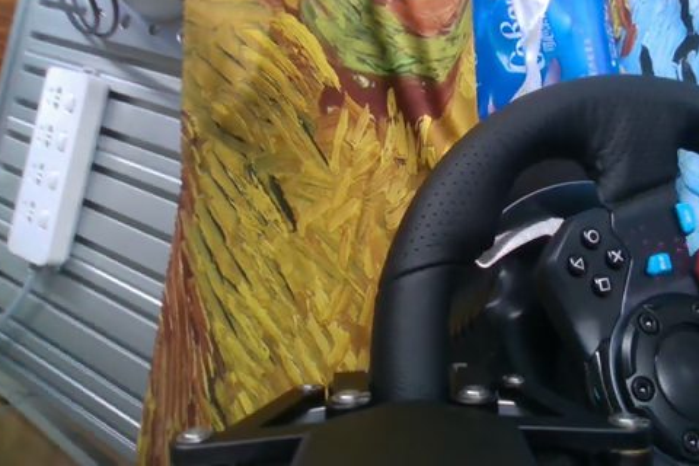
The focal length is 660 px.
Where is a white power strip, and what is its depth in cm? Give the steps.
Position in the image: (54, 160)
Edges: (34, 264), (80, 72)
Size in the image = sqrt((80 - 34)^2 + (264 - 72)^2) = 197 px
Actual size ≈ 19.7 cm
Distance = focal length * actual size / size in the image = 660 * 19.7 / 197 = 66.0 cm
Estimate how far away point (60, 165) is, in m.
0.656
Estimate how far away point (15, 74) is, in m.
0.741
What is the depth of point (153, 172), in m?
0.651
